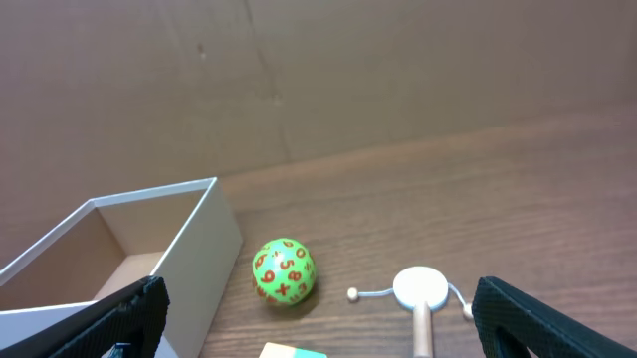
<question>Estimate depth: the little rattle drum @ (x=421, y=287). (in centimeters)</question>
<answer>Roughly 30.5 centimeters</answer>
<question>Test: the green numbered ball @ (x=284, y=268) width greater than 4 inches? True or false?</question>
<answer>False</answer>
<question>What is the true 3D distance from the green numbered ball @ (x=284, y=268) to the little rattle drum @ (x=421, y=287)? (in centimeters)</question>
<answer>Roughly 13.1 centimeters</answer>
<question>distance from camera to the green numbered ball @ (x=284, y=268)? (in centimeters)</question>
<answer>Roughly 30.1 centimeters</answer>
